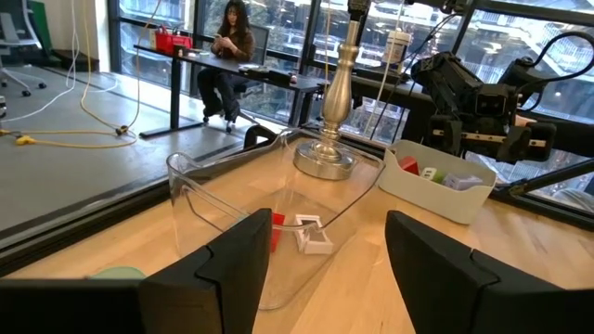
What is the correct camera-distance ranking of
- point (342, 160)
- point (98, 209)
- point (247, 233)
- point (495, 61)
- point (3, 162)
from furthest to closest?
point (495, 61), point (3, 162), point (342, 160), point (98, 209), point (247, 233)

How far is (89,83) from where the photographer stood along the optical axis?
153.59 inches

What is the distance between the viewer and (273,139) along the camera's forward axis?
27.07 inches

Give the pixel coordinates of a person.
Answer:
(227,56)

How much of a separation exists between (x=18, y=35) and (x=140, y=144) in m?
2.061

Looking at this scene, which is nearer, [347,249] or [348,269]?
[348,269]

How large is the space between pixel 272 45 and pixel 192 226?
11.085 feet

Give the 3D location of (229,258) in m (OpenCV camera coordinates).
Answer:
(-0.016, 0.020, 0.068)

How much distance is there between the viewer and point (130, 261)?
309 mm

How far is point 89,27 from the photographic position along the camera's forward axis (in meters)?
4.038

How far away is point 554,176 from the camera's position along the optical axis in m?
0.619

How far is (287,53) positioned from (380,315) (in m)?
3.425

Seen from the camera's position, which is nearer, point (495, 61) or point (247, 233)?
point (247, 233)

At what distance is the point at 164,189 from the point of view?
426 mm

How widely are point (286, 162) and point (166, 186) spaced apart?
26.2cm

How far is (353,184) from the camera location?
0.601m

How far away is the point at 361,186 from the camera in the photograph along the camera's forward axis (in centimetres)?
60.4

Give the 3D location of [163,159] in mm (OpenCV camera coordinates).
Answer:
(-1098, -87, 2420)
